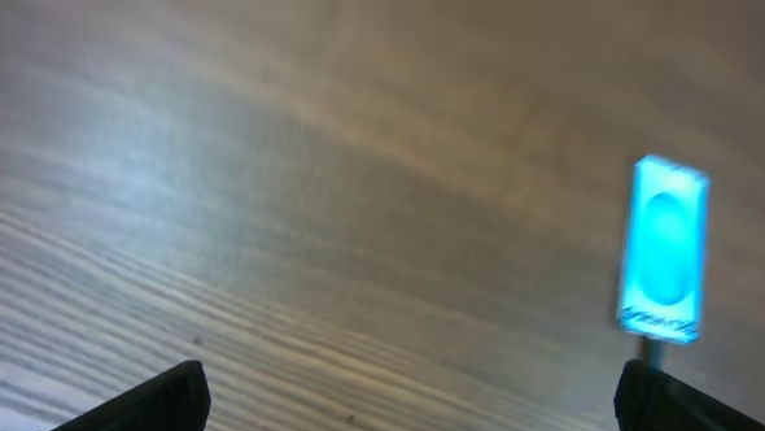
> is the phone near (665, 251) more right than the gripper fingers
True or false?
true
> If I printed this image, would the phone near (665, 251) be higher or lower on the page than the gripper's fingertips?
Higher.
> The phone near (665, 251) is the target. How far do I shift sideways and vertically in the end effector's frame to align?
Right 0.203 m; down 0.089 m.
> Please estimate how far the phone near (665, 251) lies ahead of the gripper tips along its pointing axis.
About 0.229 m.
